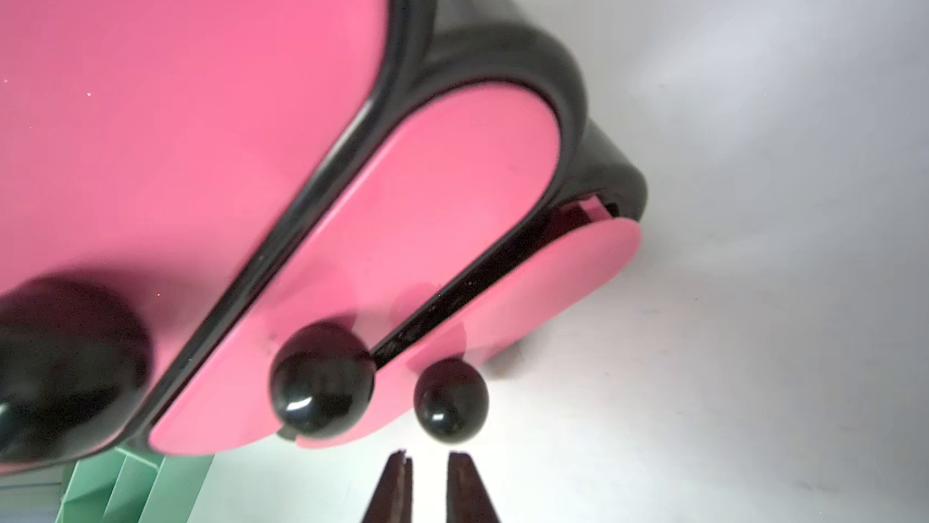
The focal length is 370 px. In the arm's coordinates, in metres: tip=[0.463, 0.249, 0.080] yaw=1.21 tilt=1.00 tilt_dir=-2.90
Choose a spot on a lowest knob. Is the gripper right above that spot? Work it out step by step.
Lowest knob: at (452, 408)
Where the gripper would land: (552, 442)
Offset right in the image ≈ -0.013 m
Offset up in the image ≈ 0.013 m
Image right, in the arm's axes = (cos(yaw), sin(yaw)) = (cos(1.21), sin(1.21)) = (0.353, 0.936)
Image up, in the arm's axes = (-sin(yaw), cos(yaw)) = (-0.936, 0.353)
Move = offset right × image right + offset up × image up = -0.013 × (0.353, 0.936) + 0.013 × (-0.936, 0.353) = (-0.017, -0.008) m
Target = tip + move = (0.463, 0.249) + (-0.017, -0.008) = (0.446, 0.241) m
Length of the move = √((-0.017)² + (-0.008)²) = 0.019 m
Lined up (within 0.02 m)? 0.019 < 0.02, so yes
